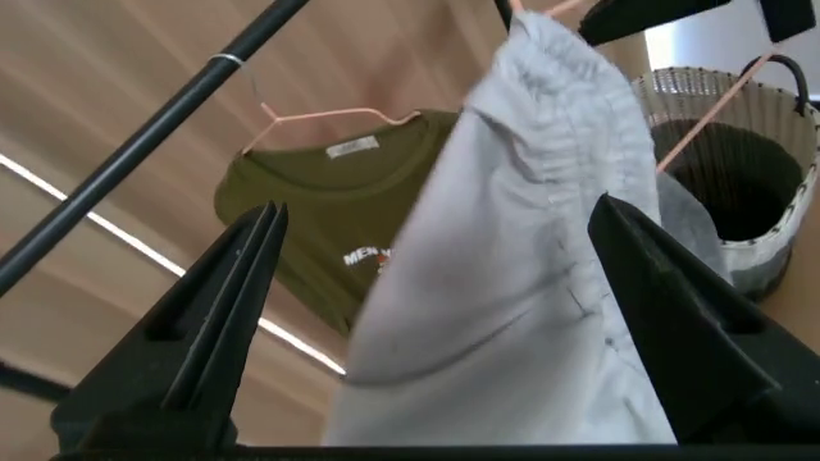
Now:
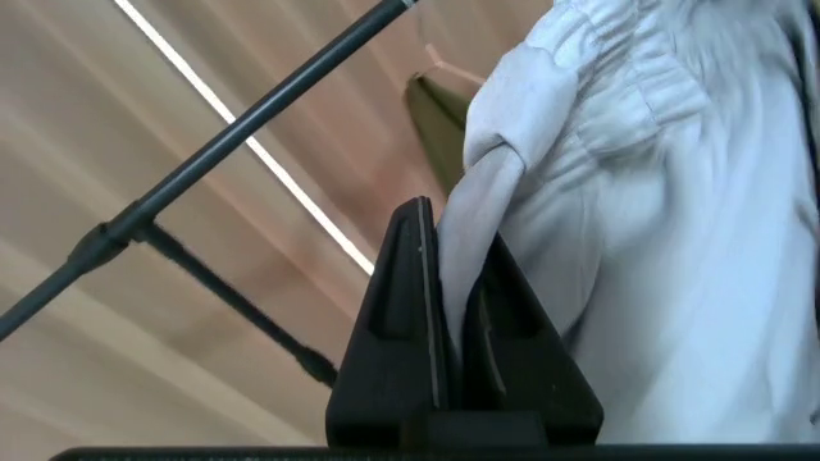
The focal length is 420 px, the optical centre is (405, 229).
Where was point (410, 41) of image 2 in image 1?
[251, 91]
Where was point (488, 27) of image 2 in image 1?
[329, 69]
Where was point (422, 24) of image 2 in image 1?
[260, 73]
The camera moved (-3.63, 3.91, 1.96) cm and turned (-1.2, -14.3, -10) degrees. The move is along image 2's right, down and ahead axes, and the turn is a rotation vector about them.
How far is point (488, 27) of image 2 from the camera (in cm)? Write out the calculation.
Same point in image 1: (329, 69)
Lens distortion: small
Without the rotation = (329, 69) rotated by (1.2, 14.3, 10) degrees = (464, 58)
Shift in y = 58 - 27 = 31 px
Pixels from centre = 58 - 229 = -171 px
Depth = (focal length * move down - pixels from centre * move ahead) / shift = (420 * 3.91 - (-171) * 1.96) / 31 = (1642.2 - (-335.16)) / 31 = 1977.36 / 31 = 63.8 cm
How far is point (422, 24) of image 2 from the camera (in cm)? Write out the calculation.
Same point in image 1: (260, 73)
Lens distortion: small
Without the rotation = (260, 73) rotated by (1.2, 14.3, 10) degrees = (397, 57)
Shift in y = 57 - 24 = 33 px
Pixels from centre = 57 - 229 = -172 px
Depth = (focal length * move down - pixels from centre * move ahead) / shift = (420 * 3.91 - (-172) * 1.96) / 33 = (1642.2 - (-337.12)) / 33 = 1979.32 / 33 = 60.0 cm
